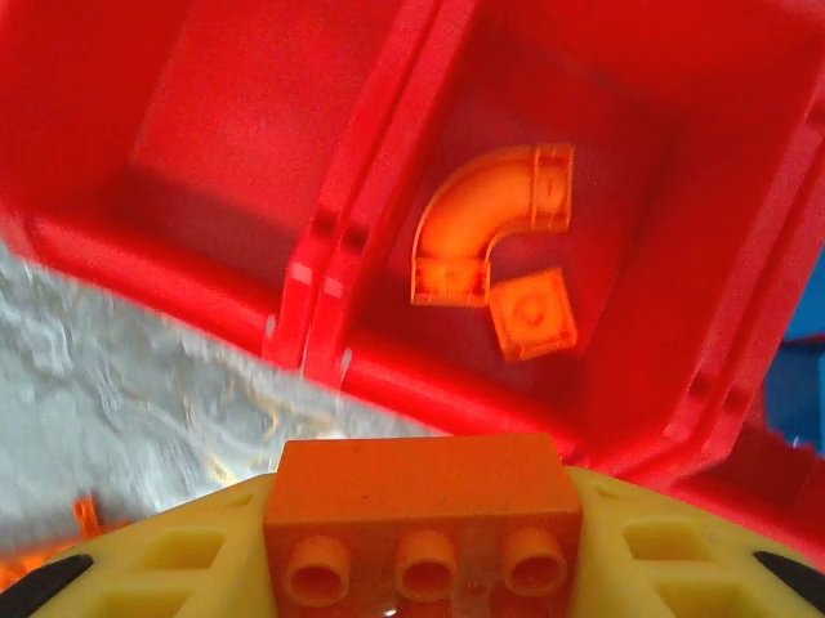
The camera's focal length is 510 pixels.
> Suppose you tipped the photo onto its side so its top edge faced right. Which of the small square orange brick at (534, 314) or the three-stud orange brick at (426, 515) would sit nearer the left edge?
The three-stud orange brick
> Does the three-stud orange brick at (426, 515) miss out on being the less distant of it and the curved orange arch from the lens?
No
